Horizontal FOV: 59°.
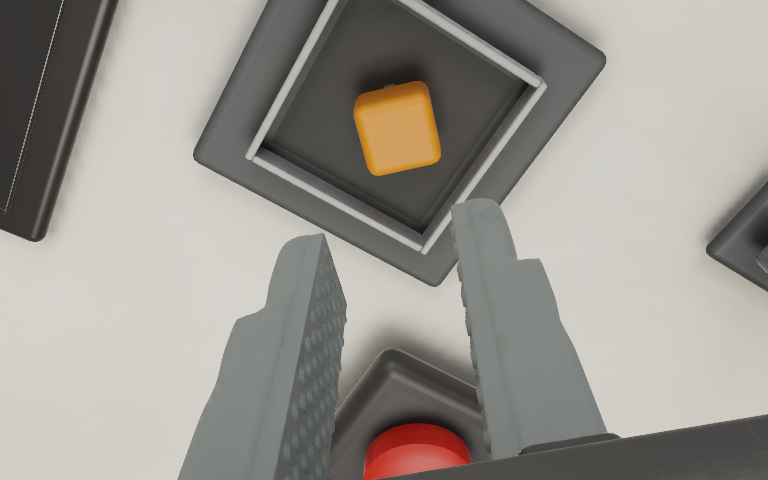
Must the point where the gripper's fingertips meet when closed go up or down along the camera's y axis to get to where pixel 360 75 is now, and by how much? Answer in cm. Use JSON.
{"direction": "up", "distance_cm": 6.6}

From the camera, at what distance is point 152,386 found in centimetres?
34.7

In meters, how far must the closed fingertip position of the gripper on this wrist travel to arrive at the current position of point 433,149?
0.102

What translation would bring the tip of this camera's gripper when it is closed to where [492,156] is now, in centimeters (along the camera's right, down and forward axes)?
(3.8, -3.5, 10.4)

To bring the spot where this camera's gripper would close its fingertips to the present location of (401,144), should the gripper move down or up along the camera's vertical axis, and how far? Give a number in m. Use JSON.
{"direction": "up", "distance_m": 0.038}

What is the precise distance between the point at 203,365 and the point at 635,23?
9.85 inches

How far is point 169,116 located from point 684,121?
0.212 m

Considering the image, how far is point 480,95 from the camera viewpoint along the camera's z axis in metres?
0.259

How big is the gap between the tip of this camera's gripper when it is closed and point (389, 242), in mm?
136

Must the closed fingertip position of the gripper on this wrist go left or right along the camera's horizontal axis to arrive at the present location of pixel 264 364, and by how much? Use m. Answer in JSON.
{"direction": "left", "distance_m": 0.022}

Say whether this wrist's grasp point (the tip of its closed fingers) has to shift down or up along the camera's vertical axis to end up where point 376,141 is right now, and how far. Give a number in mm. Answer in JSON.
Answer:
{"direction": "up", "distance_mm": 39}

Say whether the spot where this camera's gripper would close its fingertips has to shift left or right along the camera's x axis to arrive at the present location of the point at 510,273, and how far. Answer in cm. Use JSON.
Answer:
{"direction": "right", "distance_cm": 1.9}

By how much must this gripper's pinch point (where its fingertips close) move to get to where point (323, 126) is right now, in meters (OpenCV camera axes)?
(-0.026, -0.048, 0.113)

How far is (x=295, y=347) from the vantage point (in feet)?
0.369

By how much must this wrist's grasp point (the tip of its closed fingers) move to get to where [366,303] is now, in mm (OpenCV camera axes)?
(-11, 26, 169)

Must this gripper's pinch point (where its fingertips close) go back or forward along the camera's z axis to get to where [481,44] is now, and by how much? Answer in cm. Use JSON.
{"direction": "forward", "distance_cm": 8.5}

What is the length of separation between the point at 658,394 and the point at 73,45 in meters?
0.312

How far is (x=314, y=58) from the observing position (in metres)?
0.253

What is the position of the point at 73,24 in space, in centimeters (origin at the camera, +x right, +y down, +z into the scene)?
(-11.6, -8.0, 25.3)

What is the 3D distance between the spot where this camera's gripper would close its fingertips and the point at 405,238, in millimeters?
121
